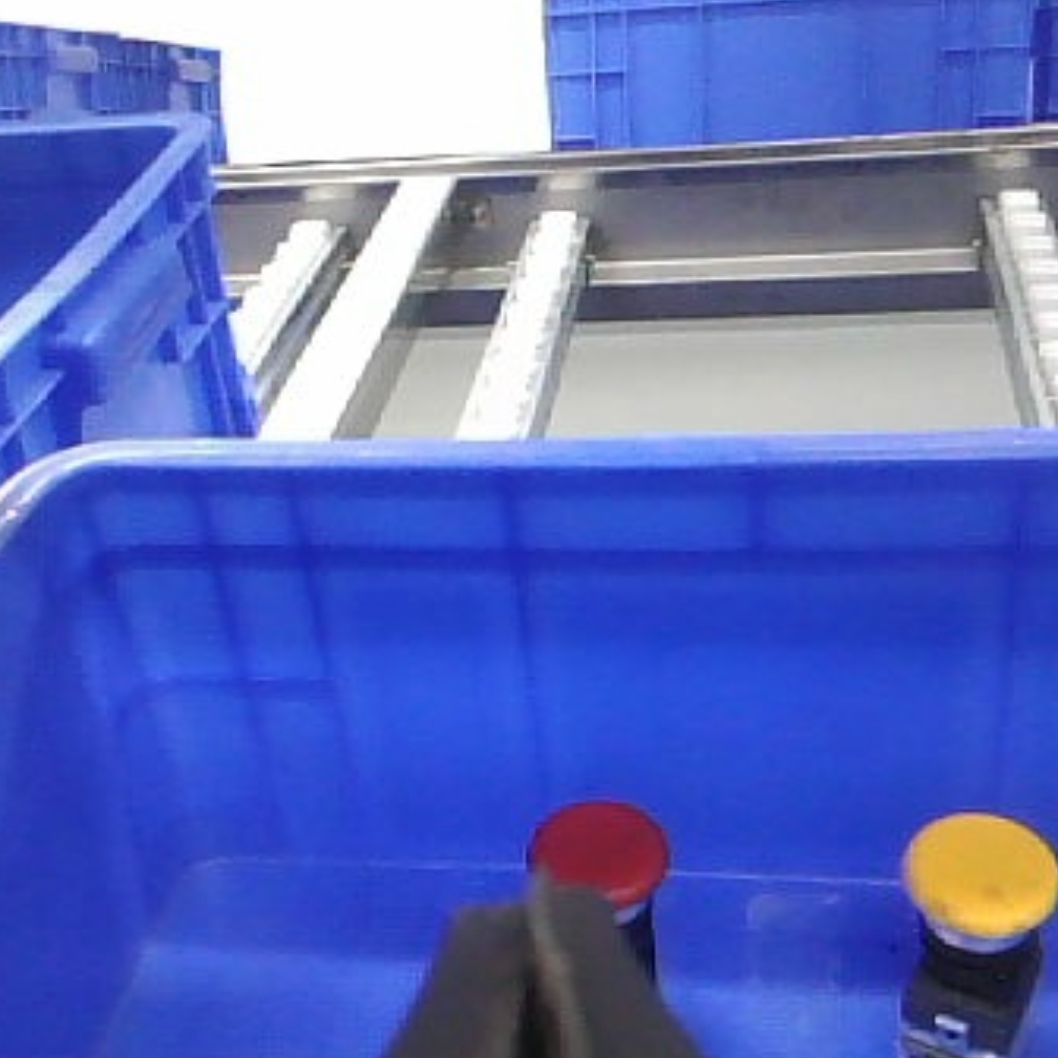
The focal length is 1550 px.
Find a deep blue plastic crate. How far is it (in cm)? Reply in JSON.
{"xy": [870, 42], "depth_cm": 138.3}
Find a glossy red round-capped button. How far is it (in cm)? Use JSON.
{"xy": [596, 845], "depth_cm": 42.6}
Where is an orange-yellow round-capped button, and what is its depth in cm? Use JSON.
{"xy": [984, 876], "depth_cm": 39.6}
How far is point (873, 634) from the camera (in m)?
0.445
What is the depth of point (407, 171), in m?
1.117
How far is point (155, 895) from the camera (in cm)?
51.9
